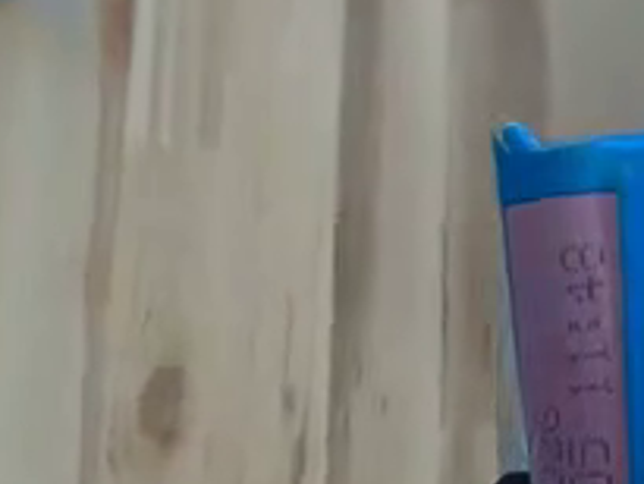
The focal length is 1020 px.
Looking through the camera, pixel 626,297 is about 7.6 centimeters away.
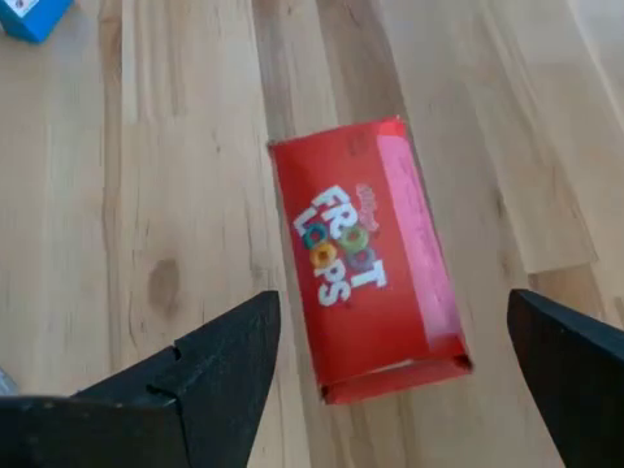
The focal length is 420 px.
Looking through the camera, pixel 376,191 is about 10.6 centimeters away.
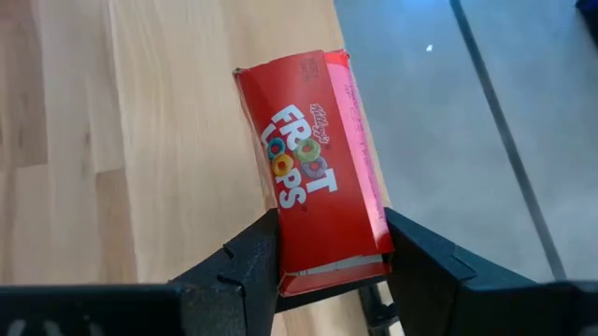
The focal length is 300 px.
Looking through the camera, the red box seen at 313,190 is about 8.8 centimeters away.
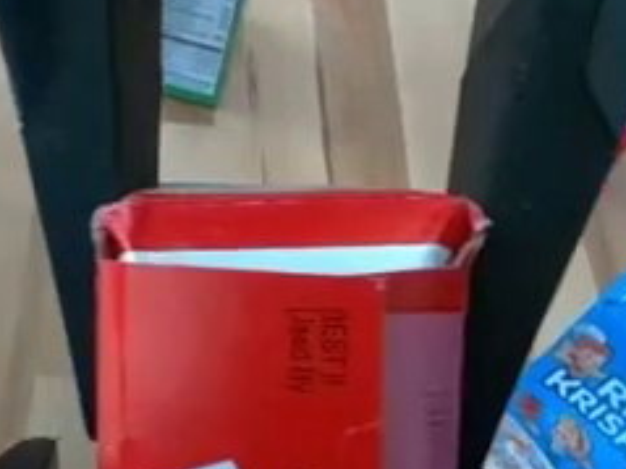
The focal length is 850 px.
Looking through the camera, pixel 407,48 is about 50.8 centimeters away.
